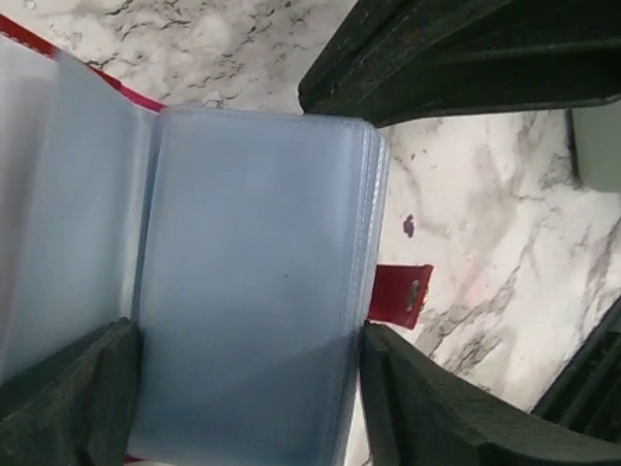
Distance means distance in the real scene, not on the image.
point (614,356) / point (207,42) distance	35.6 centimeters
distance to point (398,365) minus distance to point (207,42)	-6.2 centimeters
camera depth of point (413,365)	10.8 centimeters
